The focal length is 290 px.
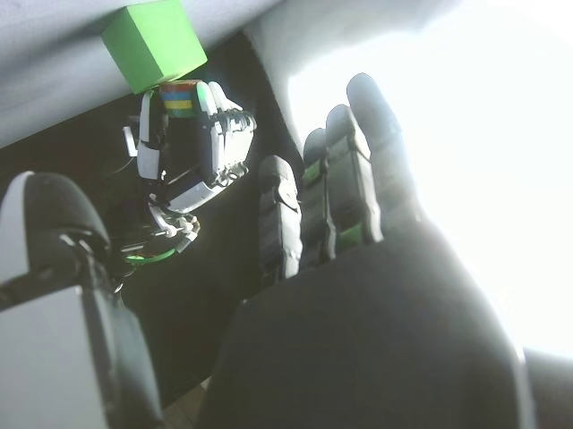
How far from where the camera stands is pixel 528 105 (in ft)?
1.26

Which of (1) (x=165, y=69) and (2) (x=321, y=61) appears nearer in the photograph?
(1) (x=165, y=69)

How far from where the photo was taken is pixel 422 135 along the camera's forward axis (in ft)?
1.63

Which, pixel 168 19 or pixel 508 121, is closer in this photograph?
pixel 168 19

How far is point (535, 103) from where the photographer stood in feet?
1.24

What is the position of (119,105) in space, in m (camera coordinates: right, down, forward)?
(-0.498, -0.327, 0.780)

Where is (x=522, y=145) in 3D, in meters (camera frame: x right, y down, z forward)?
(0.305, -0.118, 0.413)

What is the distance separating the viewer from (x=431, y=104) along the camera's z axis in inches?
18.21

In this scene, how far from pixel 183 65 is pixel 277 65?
0.36m

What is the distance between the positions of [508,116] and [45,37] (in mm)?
528

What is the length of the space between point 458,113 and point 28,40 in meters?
0.51

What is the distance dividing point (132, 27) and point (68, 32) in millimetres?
56

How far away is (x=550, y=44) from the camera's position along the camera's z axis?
337 mm

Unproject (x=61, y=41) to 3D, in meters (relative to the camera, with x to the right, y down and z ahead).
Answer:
(-0.227, -0.174, 0.266)

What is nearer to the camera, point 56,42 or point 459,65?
point 56,42

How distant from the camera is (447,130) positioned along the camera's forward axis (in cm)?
46.8

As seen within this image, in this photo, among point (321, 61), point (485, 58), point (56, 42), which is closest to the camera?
point (56, 42)

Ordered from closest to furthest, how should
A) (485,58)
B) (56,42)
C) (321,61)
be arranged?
(56,42)
(485,58)
(321,61)

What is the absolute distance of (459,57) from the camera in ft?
1.32

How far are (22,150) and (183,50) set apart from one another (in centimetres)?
67.7

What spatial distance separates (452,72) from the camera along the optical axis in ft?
1.38

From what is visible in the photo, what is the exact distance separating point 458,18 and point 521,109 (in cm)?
14.6

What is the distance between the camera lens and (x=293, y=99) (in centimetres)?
63.0
